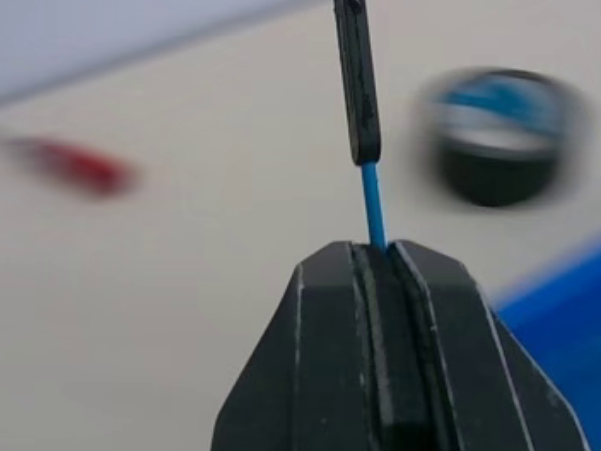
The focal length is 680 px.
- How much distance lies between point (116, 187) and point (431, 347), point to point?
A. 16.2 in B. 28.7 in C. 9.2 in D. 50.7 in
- A
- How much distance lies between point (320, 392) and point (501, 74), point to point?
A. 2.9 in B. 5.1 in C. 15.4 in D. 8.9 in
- C
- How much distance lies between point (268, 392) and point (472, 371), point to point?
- 0.8 in
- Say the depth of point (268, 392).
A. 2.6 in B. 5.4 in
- A
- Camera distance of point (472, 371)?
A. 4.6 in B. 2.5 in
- B
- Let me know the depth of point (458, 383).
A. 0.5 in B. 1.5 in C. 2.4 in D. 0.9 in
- C
